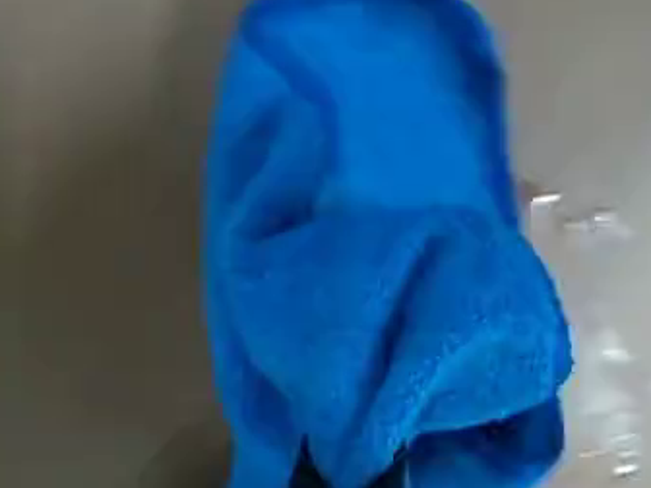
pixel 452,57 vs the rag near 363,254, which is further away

pixel 452,57

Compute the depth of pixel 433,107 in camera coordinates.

approximately 16.4 cm

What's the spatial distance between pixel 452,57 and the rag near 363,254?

approximately 5.4 cm

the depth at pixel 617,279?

approximately 21.8 cm

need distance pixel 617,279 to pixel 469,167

approximately 8.4 cm

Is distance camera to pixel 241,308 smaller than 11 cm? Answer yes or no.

no

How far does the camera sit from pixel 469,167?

approximately 16.2 cm

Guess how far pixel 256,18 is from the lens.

approximately 16.1 cm

